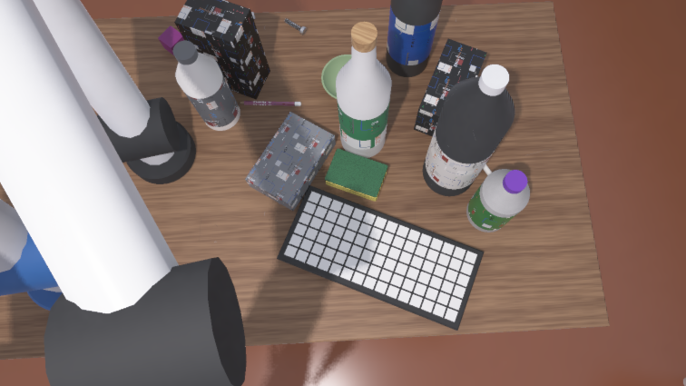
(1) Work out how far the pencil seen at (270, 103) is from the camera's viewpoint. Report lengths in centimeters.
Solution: Looking through the camera, the pencil seen at (270, 103) is about 89.5 centimeters away.
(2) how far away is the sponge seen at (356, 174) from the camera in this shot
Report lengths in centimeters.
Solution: Relative to the camera, the sponge seen at (356, 174) sits at a depth of 82.9 centimeters.
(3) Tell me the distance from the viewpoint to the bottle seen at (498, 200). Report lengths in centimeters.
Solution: From the lens, the bottle seen at (498, 200) is about 70.4 centimeters away.
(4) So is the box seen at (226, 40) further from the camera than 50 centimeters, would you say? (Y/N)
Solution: Y
